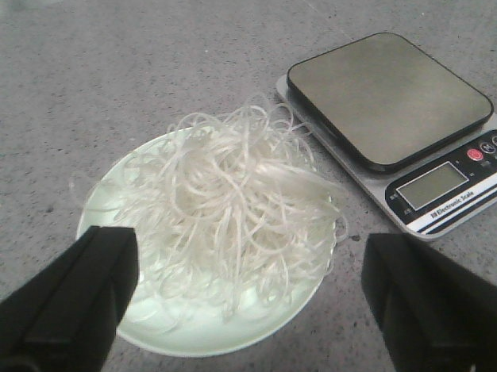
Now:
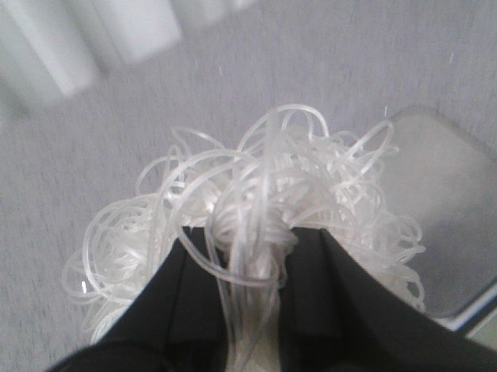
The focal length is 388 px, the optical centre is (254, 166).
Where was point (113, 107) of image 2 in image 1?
[112, 9]
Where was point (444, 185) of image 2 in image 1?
[403, 82]
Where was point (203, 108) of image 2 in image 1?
[198, 20]
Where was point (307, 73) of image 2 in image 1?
[297, 6]
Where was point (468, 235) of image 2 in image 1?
[417, 116]
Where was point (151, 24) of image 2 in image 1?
out of view
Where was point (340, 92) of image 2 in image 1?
[325, 23]
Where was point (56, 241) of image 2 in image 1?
[47, 103]
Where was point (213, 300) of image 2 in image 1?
on the gripper
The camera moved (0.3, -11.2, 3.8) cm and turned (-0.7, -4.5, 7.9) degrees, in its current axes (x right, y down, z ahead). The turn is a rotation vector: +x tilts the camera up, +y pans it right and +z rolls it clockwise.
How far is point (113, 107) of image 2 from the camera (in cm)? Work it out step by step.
Match in image 1: (112, 9)
Lens distortion: small
Corrected for the turn = (112, 9) rotated by (0.7, 4.5, -7.9) degrees = (125, 26)
Parallax in y = 26 − 107 = -81 px
Pixels from centre = 26 − 166 = -140 px
Depth = (focal length × move down − pixels from centre × move ahead) ÷ parallax = (388 × (-11.2) − (-140) × 3.8) ÷ (-81) = (-4345.6 − (-532)) ÷ (-81) = -3813.6 ÷ (-81) = 47.1 cm
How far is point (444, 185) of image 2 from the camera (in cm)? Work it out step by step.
Match in image 1: (403, 82)
Lens distortion: small
Corrected for the turn = (403, 82) rotated by (0.7, 4.5, -7.9) degrees = (426, 52)
Parallax in y = 52 − 185 = -133 px
Pixels from centre = 52 − 166 = -114 px
Depth = (focal length × move down − pixels from centre × move ahead) ÷ parallax = (388 × (-11.2) − (-114) × 3.8) ÷ (-133) = (-4345.6 − (-433.2)) ÷ (-133) = -3912.4 ÷ (-133) = 29.4 cm
